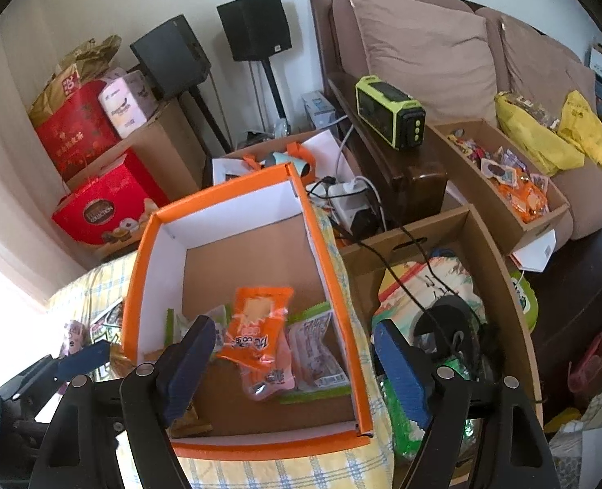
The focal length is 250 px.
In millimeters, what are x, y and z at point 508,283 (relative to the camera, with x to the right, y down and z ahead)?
(285, 50, 254)

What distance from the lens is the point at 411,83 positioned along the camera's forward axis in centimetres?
53.1

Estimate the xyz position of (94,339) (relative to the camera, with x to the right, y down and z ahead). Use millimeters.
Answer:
(-280, 126, 237)

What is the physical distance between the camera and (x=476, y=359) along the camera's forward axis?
0.277 meters

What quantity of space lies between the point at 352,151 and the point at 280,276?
45.4 centimetres

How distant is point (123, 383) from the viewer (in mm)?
57

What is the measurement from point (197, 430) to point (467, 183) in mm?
610

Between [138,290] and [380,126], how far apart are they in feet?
1.393

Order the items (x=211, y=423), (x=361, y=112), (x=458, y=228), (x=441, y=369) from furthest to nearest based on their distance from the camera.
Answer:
(x=361, y=112), (x=458, y=228), (x=211, y=423), (x=441, y=369)

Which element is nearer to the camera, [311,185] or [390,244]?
[390,244]

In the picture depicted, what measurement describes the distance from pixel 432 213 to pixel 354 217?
168 millimetres

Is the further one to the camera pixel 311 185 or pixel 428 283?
pixel 311 185

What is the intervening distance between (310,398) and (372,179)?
420 millimetres

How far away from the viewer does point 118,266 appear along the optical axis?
32.3 cm

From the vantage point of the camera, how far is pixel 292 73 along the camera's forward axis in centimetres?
79.9

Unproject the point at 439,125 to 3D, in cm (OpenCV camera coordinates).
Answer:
(37.1, -31.9, 54.3)

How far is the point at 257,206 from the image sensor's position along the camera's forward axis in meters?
0.275

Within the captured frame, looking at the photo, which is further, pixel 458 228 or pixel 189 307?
pixel 458 228

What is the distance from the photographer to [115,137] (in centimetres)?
49.0

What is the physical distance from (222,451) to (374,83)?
52.2 centimetres

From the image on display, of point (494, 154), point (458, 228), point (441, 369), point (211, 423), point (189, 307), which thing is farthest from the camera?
point (494, 154)

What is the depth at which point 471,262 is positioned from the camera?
347 millimetres

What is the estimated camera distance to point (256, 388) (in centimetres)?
17.7
